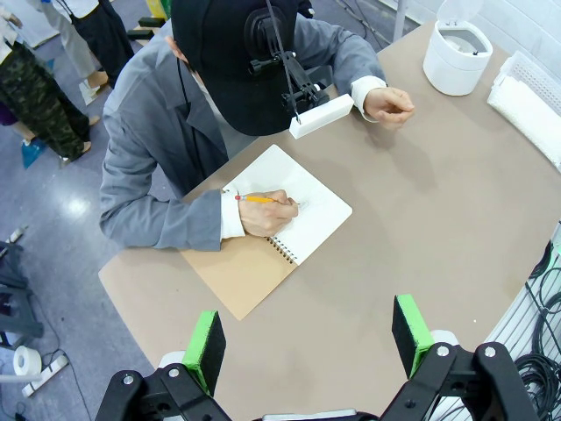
camera distance pixel 86,245 minus pixel 439,270:
1.043 m
camera distance pixel 138,254 minus pixel 376,375:
0.115 m
deeper of pixel 294,154 and pixel 254,210:
Pixel 294,154
lens-to-pixel 149,202 distance:
0.552 m
